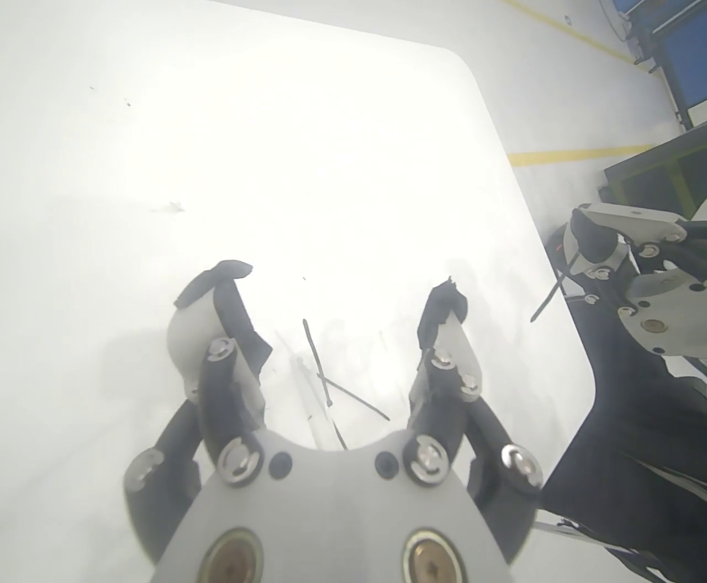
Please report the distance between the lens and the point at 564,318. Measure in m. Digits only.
0.394
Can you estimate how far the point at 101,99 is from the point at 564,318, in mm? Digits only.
599
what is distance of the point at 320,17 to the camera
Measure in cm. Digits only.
118.7
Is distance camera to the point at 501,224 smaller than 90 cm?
yes
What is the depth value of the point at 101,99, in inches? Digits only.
6.9
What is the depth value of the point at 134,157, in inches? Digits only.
7.0
